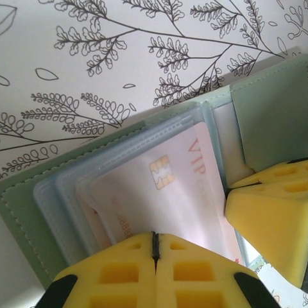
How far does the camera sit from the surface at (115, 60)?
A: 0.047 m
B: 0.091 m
B

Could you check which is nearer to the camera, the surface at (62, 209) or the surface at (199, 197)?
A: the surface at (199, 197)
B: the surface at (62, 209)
B

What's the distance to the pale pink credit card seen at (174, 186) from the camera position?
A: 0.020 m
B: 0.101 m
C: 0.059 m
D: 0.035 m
B

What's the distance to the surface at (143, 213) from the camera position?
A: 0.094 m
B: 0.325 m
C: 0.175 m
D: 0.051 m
A

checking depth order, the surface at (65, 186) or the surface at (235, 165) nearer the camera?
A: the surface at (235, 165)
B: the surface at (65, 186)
B

